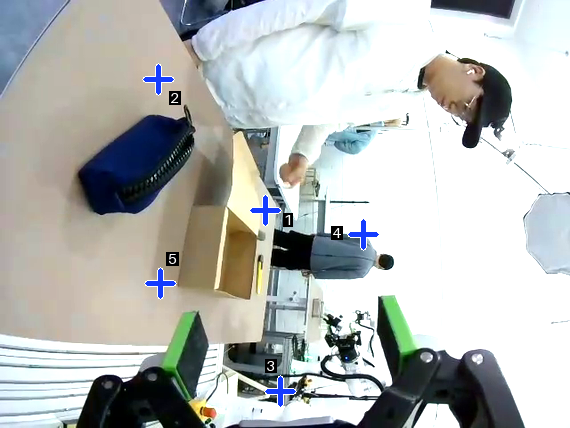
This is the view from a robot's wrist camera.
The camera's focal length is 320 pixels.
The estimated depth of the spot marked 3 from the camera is 2.40 meters.
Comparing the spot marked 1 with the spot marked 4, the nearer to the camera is the spot marked 1.
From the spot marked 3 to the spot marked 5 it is 2.24 meters.
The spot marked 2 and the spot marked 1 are 0.78 meters apart.
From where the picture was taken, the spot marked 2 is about 0.53 meters away.
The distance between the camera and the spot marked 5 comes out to 0.58 meters.
